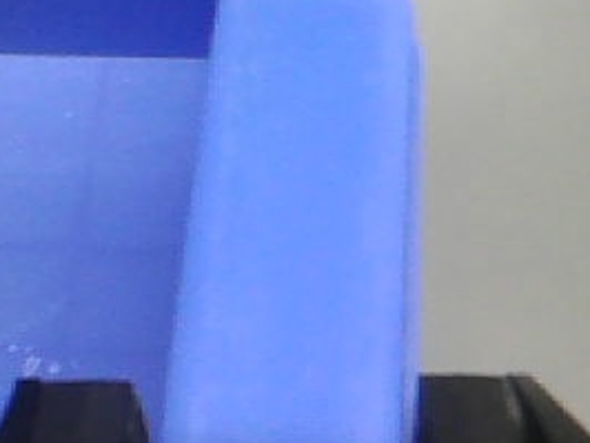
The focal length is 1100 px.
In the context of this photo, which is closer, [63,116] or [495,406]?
[495,406]

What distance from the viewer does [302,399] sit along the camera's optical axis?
0.096 meters

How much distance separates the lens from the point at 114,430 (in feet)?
0.331

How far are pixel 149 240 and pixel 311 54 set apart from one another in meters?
0.195

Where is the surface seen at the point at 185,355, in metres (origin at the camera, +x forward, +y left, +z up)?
(0.098, 0.010, -0.012)

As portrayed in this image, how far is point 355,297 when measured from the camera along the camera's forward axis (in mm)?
98

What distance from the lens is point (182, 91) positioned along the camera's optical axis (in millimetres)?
318

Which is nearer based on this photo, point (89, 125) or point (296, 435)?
point (296, 435)

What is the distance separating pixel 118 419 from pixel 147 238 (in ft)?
0.645

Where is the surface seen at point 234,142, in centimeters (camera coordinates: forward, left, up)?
(10.6, 0.6, 0.8)

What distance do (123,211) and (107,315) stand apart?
31mm

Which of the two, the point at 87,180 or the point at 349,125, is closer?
the point at 349,125

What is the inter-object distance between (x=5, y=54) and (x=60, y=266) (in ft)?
0.235

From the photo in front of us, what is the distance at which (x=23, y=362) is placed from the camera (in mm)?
284

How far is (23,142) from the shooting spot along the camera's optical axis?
0.314 meters

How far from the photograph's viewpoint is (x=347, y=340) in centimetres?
9.7

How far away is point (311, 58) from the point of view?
0.107 metres

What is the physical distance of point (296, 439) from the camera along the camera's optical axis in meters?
0.095

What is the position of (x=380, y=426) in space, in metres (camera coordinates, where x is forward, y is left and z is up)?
(0.095, -0.007, -0.017)
